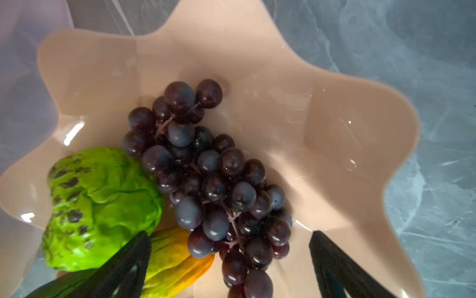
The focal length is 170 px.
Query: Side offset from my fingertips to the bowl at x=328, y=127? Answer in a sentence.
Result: The lateral offset of the bowl from the gripper fingertips is 59 millimeters right.
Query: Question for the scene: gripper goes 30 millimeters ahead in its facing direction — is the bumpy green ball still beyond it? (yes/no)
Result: no
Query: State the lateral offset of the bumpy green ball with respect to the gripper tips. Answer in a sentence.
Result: The lateral shift required before the jaws line up with the bumpy green ball is 69 millimeters left.
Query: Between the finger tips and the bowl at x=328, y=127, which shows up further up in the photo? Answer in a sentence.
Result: The bowl at x=328, y=127 is further up in the photo.
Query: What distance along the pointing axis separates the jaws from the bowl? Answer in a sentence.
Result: Along where the gripper points, the separation between its tips and the bowl is 32 millimeters.
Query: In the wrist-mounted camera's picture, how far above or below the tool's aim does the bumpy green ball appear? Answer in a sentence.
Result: The TCP, moving up or down in the tool frame to center on the bumpy green ball, needs to go 18 millimeters up.
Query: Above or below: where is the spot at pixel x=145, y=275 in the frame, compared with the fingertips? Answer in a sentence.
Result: In the frame, the spot at pixel x=145, y=275 is below the fingertips.
